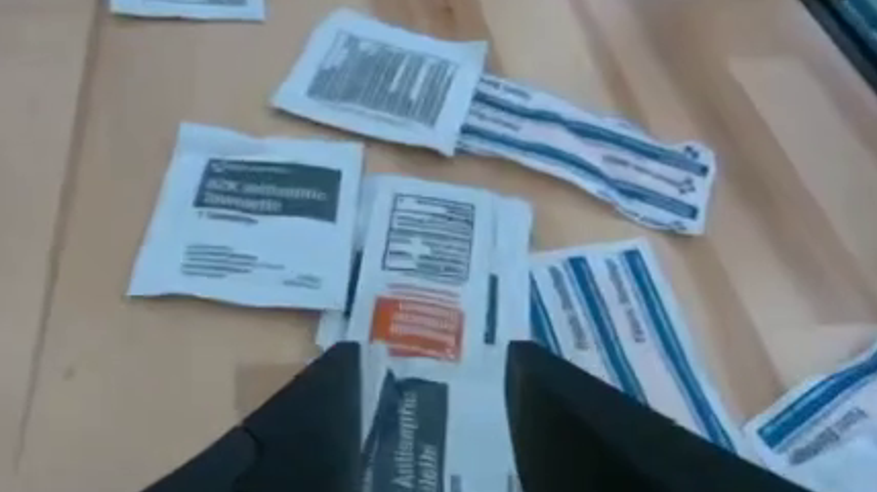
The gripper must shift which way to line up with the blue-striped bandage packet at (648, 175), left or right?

right

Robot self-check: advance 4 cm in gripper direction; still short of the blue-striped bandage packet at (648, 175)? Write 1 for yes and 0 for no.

1

